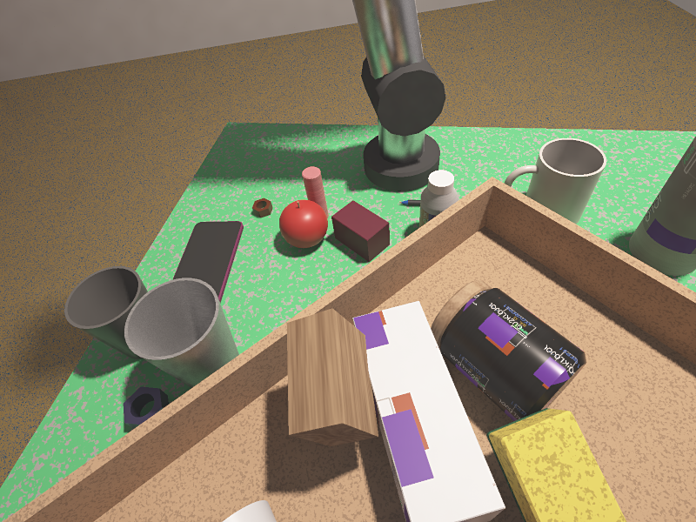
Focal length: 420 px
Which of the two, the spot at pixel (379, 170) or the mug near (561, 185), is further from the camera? spot at pixel (379, 170)
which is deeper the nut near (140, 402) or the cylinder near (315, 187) cylinder
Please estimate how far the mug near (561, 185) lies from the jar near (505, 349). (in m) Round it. 0.25
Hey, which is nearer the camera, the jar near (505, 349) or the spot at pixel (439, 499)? spot at pixel (439, 499)
